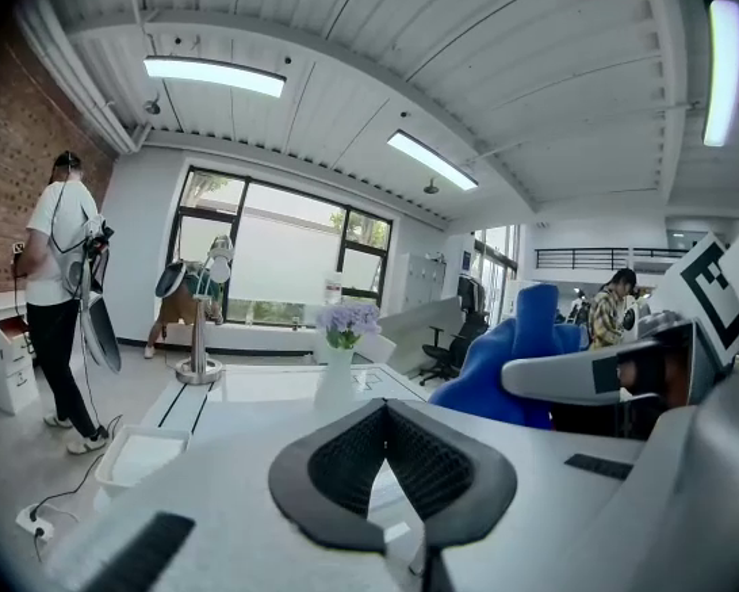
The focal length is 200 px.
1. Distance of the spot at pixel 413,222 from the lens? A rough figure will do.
Approximately 3.77 meters.
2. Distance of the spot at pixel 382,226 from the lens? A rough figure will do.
Approximately 3.81 meters.
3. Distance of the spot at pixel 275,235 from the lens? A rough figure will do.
Approximately 2.97 meters.
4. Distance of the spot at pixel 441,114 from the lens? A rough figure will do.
Approximately 1.43 meters.
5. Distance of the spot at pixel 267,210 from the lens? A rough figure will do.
Approximately 2.87 meters.
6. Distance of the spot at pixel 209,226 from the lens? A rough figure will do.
Approximately 2.51 meters.
